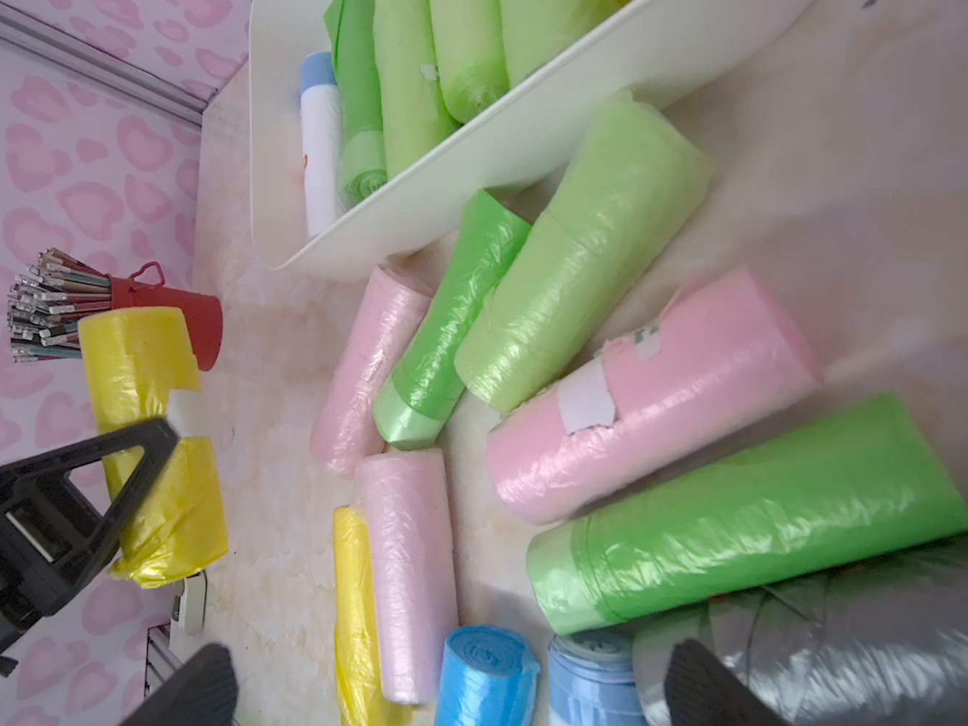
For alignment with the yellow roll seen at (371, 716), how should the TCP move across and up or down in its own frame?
Left 4.4 centimetres, then down 21.2 centimetres
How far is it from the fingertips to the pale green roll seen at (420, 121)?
28.3 centimetres
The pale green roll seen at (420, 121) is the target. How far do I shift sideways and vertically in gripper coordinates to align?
Left 1.5 centimetres, then up 9.2 centimetres
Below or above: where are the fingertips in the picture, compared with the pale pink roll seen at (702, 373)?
Below
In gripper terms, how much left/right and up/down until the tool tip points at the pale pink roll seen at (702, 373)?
Right 9.1 centimetres, then up 1.6 centimetres
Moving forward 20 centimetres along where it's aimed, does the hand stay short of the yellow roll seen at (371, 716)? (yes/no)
No
